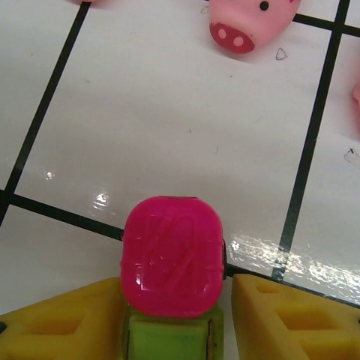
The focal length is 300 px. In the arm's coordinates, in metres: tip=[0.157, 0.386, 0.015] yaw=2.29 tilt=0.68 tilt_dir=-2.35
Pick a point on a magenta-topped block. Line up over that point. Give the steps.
Magenta-topped block: at (172, 256)
Where the gripper would land: (178, 292)
Offset right in the picture ≈ 0.001 m
Offset up in the picture ≈ 0.011 m
Picture right, in the arm's axes = (cos(yaw), sin(yaw)) = (cos(2.29), sin(2.29)) = (-0.659, 0.752)
Picture up, in the arm's axes = (-sin(yaw), cos(yaw)) = (-0.752, -0.659)
Move = offset right · picture right + offset up · picture up = 0.001 · (-0.659, 0.752) + 0.011 · (-0.752, -0.659) = (-0.009, -0.006) m
New position = tip + move = (0.157, 0.386) + (-0.009, -0.006) = (0.148, 0.380) m
Distance to move = √((-0.009)² + (-0.006)²) = 0.011 m
Already lined up (within 0.02 m)? 0.011 < 0.02, so yes
